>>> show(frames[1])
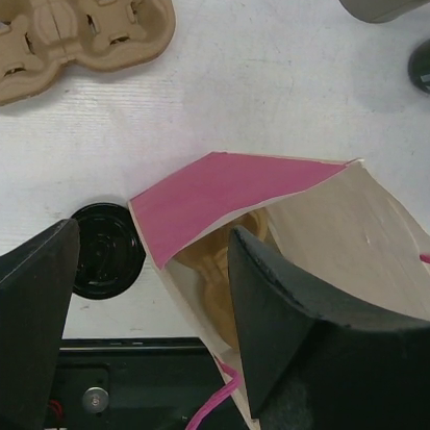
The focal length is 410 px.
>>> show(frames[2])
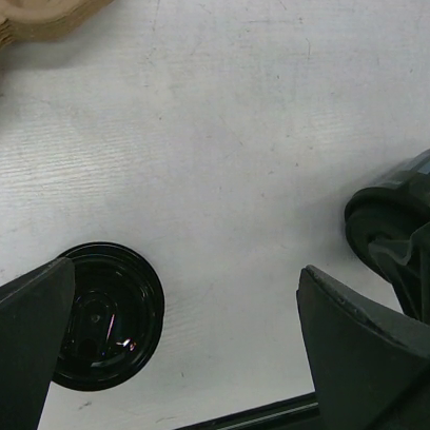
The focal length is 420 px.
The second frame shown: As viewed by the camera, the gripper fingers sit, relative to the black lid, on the right.
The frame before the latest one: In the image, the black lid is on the left.
